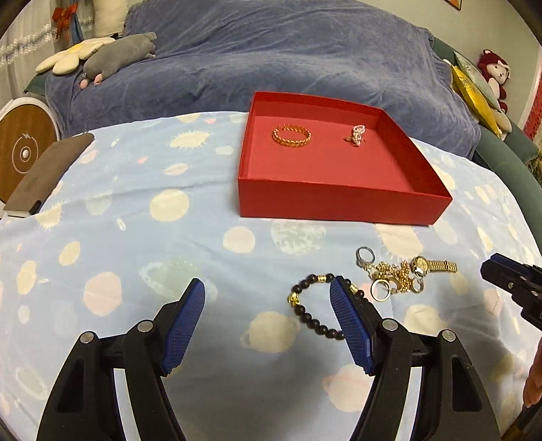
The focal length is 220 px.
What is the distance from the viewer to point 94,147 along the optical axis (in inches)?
11.47

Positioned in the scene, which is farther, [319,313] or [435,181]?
[435,181]

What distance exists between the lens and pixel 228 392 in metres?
0.117

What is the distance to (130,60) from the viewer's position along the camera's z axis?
0.698 meters

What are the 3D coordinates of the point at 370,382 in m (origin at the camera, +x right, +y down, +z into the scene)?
(0.078, 0.125, 0.123)

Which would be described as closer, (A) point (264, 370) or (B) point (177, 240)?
(A) point (264, 370)

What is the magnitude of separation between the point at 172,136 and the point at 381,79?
936mm

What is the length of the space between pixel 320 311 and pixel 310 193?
0.101m

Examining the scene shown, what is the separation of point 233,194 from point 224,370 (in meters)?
0.173

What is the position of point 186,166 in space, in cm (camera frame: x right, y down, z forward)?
(-10.7, -6.9, 25.9)

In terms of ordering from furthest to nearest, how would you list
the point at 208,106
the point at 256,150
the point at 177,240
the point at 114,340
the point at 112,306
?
the point at 208,106 → the point at 256,150 → the point at 177,240 → the point at 112,306 → the point at 114,340

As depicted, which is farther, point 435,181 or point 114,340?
point 435,181

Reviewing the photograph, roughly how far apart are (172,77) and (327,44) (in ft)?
2.559

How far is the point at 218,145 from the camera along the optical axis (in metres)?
0.294

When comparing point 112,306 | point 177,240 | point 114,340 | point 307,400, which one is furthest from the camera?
point 177,240

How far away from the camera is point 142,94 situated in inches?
25.33

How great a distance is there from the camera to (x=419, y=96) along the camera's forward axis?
71.4 centimetres

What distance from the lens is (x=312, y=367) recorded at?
0.437 ft

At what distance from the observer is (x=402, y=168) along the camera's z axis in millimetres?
296

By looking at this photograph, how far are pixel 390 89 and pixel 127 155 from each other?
947 mm

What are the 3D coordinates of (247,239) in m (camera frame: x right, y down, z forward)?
(-0.022, 0.017, 0.200)

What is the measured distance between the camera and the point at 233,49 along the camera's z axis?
0.823m

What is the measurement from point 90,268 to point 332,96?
839 mm
